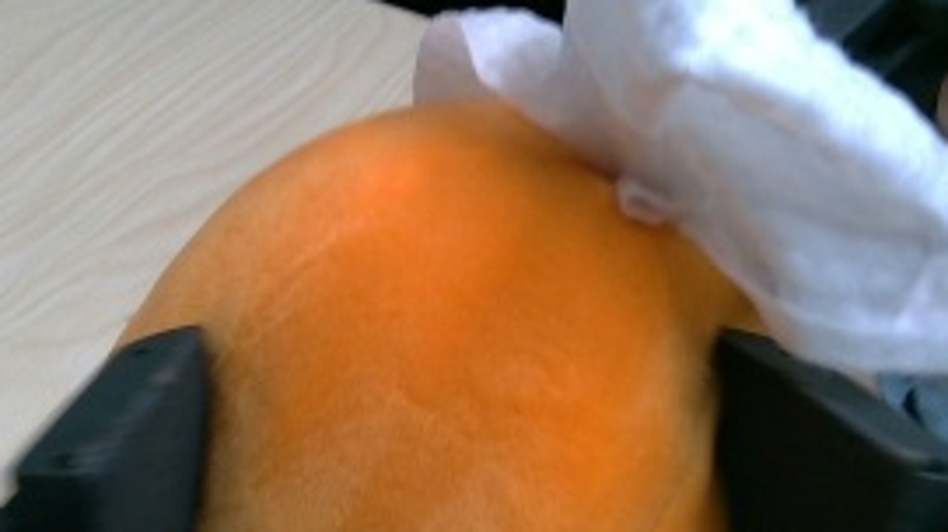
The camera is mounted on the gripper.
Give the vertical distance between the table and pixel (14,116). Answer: 0.0cm
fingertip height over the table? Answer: 8.2cm
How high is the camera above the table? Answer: 16.1cm
